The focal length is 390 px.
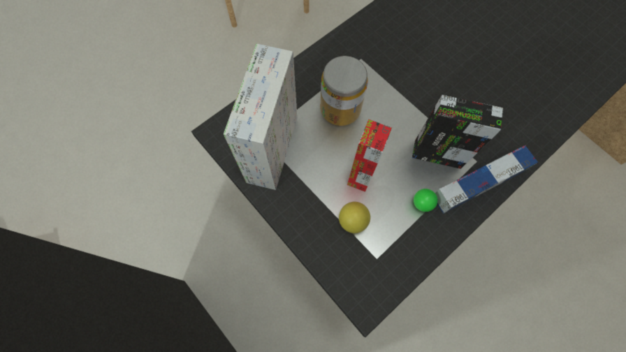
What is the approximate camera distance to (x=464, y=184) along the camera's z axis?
0.71 metres

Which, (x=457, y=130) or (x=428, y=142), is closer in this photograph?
(x=457, y=130)

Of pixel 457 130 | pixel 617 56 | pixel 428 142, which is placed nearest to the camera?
pixel 457 130

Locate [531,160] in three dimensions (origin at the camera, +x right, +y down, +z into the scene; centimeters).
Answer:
(40.4, -2.8, 73.0)

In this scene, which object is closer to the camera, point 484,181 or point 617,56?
point 484,181

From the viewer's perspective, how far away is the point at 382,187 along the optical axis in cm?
75.9

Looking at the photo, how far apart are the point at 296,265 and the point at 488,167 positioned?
3.431 feet

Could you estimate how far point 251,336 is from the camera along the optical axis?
152.4cm

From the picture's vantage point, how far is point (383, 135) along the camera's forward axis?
58.2 centimetres

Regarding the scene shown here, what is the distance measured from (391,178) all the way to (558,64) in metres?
0.46

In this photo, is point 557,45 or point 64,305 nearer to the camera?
point 64,305

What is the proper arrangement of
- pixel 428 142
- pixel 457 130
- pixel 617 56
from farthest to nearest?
pixel 617 56
pixel 428 142
pixel 457 130

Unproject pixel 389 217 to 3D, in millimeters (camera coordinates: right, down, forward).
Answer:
(143, 78, 739)

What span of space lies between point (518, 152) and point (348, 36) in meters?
0.43

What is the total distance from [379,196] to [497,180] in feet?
0.70

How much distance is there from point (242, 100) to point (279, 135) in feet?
0.35

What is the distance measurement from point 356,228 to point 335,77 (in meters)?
0.27

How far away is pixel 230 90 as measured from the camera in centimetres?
189.2

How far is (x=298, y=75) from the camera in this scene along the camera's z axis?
0.84 meters

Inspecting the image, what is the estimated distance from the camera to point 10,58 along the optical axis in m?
1.94

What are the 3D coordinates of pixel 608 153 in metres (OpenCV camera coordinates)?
(1.337, -0.103, 1.788)

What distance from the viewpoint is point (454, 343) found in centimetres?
152.1

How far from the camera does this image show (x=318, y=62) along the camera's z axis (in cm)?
85.4
